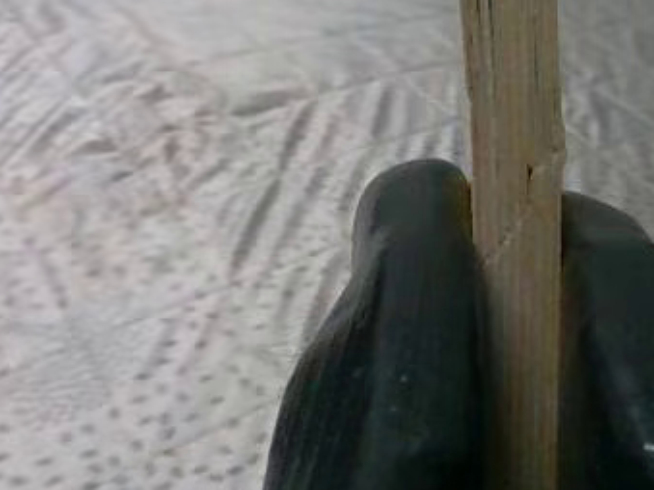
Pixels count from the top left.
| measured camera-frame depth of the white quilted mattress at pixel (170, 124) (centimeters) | 71.2 |
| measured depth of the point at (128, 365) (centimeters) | 52.2 |
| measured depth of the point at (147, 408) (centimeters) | 50.1 |
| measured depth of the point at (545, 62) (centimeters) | 7.4 |
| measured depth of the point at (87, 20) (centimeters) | 83.8 |
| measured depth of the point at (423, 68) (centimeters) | 81.0 |
